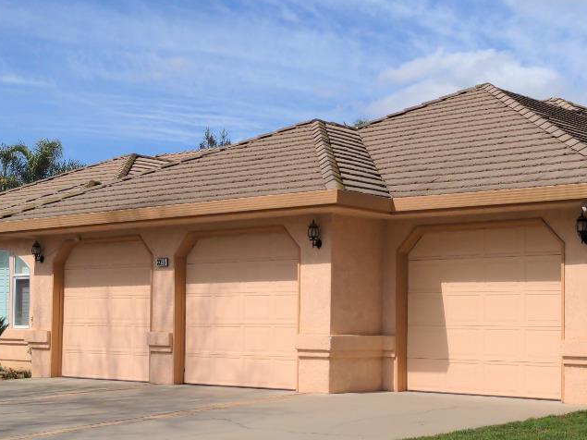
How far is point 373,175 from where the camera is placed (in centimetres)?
1665

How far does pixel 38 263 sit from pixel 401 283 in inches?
336

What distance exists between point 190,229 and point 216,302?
52.8 inches

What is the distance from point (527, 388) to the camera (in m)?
14.6

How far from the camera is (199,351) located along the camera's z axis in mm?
17967

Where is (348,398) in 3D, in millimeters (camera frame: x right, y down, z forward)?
(800, 2618, 14787)

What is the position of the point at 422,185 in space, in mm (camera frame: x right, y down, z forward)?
(2007, -532, 15697)

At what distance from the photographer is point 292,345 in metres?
16.3

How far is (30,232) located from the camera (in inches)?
800

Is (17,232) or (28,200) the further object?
(28,200)

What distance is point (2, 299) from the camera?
23525 mm

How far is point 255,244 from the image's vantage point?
17127mm

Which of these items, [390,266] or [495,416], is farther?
[390,266]

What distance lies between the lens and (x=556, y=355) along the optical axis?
563 inches

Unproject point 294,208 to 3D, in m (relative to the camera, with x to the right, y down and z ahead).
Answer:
(0.02, -0.17, 15.49)

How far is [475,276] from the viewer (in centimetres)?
1537

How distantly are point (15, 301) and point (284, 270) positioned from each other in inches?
351

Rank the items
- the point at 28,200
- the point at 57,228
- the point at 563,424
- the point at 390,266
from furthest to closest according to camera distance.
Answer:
the point at 28,200, the point at 57,228, the point at 390,266, the point at 563,424

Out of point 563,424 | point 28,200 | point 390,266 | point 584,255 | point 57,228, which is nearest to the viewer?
point 563,424

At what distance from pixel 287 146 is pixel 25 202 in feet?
29.9

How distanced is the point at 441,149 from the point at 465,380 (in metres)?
3.95

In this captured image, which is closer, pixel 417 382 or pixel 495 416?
pixel 495 416

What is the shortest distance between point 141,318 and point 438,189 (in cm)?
674
